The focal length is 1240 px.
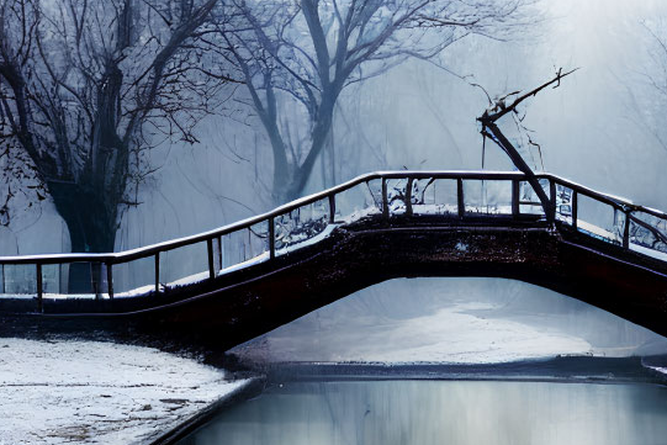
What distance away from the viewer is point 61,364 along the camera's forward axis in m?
19.1

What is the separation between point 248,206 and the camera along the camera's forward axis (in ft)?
200

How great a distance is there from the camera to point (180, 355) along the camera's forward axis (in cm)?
2135

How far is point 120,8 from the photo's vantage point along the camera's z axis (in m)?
28.1

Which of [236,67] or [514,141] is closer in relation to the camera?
[236,67]

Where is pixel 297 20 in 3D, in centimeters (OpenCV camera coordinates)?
(-147, -824, 5109)

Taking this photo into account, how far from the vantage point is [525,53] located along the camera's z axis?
2454 inches

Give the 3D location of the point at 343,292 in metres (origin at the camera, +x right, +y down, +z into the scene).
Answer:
(0.17, 1.25, 21.86)

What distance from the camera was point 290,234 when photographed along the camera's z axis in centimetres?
2397

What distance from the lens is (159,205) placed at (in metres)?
64.0

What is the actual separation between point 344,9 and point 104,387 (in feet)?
112

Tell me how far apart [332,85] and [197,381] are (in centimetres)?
1590

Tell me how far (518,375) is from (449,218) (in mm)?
2958

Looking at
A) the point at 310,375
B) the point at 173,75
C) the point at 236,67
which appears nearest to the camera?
the point at 310,375

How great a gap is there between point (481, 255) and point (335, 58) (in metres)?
13.0

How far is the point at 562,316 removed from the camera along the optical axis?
42.7 m

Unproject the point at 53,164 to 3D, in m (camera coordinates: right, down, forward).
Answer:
(-6.03, -1.24, 26.68)

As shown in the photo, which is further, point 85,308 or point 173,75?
point 173,75

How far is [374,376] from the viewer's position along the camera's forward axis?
70.8 feet

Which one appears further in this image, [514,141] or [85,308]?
[514,141]

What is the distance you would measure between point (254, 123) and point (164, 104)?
21176 mm

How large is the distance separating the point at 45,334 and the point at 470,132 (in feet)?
140

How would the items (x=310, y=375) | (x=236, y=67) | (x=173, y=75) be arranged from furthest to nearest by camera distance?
1. (x=236, y=67)
2. (x=173, y=75)
3. (x=310, y=375)
